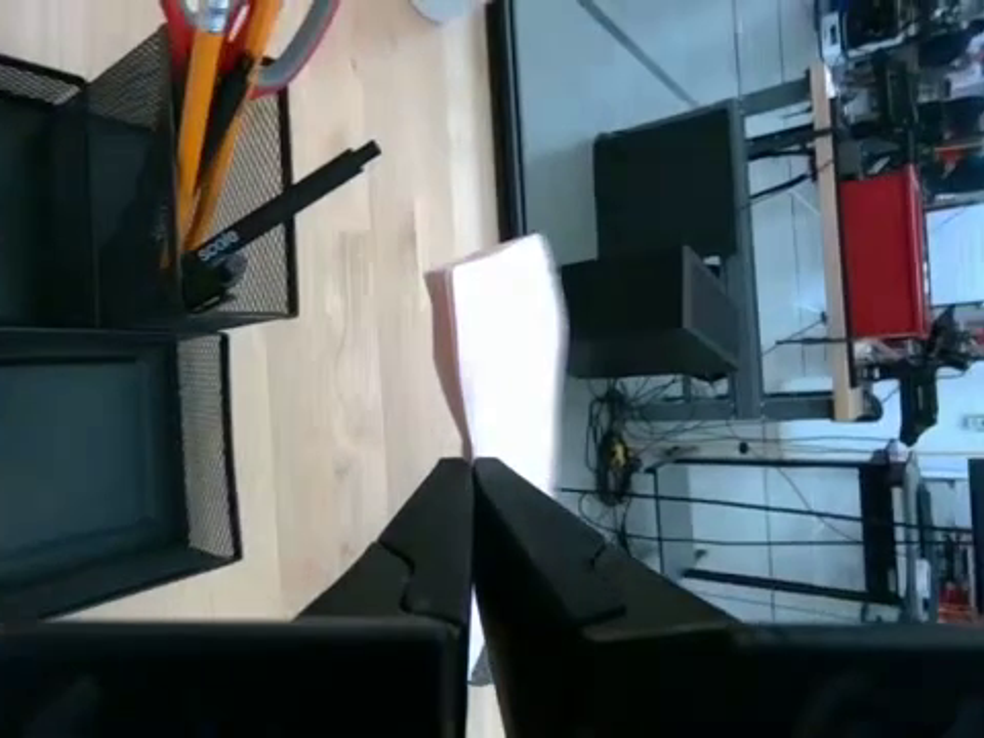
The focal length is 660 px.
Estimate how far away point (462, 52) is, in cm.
53.5
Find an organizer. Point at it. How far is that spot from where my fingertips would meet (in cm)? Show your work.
Where the fingertips would meet: at (465, 484), depth ≈ 10.9 cm
Organizer: at (44, 144), depth ≈ 27.7 cm
Forward = object depth - fingertip depth = 27.7 - 10.9 = 16.8 cm
Right of the fingertips ≈ -16.1 cm
Down from the fingertips ≈ -11.4 cm
Total distance = √(forward² + right² + down²) = √(16.8² + (-16.1)² + (-11.4)²) = 25.9 cm
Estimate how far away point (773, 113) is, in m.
2.49
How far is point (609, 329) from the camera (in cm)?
192.4
